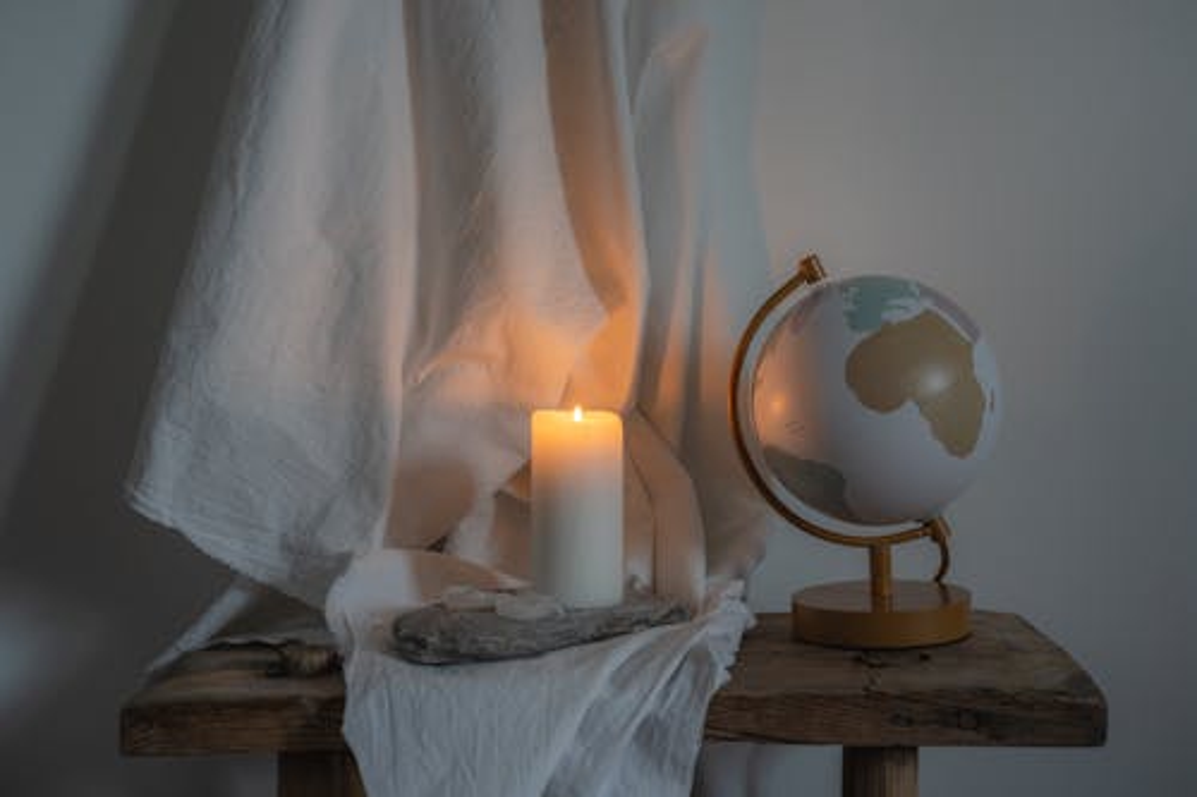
length (the wooden bench located at x=752, y=707) = 0.7 meters
physical length of the gold globe stand located at x=875, y=594 = 0.3 meters
the globe located at x=872, y=400 width, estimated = 0.2 meters
